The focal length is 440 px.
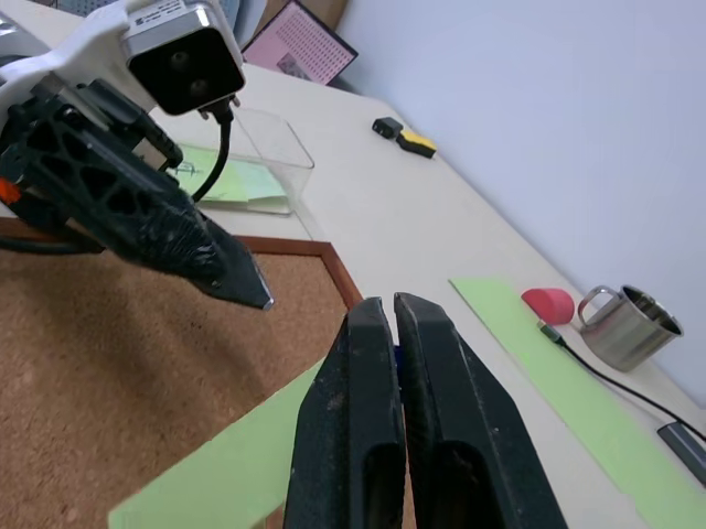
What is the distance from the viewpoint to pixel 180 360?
233 mm

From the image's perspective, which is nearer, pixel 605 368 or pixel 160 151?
pixel 160 151

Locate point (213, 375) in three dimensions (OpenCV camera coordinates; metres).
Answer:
(-0.072, 0.059, 0.235)

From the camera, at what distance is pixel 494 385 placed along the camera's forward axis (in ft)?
0.228

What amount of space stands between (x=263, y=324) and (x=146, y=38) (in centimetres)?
17.1

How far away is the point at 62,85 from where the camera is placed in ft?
0.516

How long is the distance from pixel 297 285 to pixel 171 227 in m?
0.179

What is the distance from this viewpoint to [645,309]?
52.1cm

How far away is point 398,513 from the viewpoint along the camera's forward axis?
6.2 centimetres

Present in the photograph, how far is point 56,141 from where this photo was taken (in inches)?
5.69

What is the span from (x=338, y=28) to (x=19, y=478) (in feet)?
3.558

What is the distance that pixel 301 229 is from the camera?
1.351 feet

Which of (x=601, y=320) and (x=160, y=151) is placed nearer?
(x=160, y=151)

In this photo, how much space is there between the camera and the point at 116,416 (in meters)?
0.197

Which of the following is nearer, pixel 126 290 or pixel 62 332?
pixel 62 332

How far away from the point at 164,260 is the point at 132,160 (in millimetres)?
39

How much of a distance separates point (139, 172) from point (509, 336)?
1.266 ft

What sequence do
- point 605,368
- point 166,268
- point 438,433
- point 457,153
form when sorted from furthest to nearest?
point 457,153 → point 605,368 → point 166,268 → point 438,433

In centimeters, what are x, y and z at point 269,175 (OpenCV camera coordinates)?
(-6.9, -8.2, 39.3)

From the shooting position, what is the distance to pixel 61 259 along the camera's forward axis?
249mm

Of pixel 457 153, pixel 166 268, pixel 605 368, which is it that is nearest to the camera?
pixel 166 268

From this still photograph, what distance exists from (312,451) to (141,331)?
0.676 feet

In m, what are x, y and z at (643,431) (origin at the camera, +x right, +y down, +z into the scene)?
(0.290, 0.161, 0.423)
